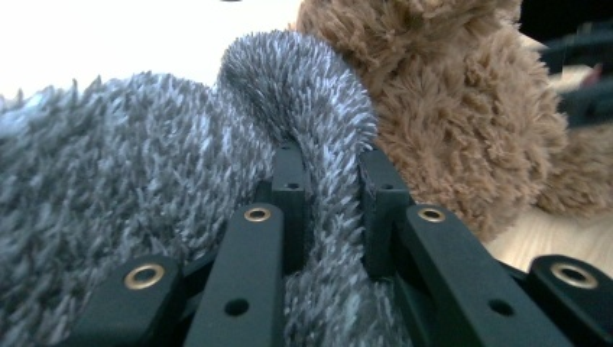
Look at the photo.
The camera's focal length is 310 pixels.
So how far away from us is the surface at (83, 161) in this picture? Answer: 9.0 centimeters
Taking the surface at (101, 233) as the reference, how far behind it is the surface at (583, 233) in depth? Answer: 13.2 centimeters
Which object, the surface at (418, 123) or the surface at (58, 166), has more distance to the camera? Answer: the surface at (418, 123)
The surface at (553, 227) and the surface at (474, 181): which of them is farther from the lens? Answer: the surface at (553, 227)
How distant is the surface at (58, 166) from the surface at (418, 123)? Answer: 14.8 centimeters
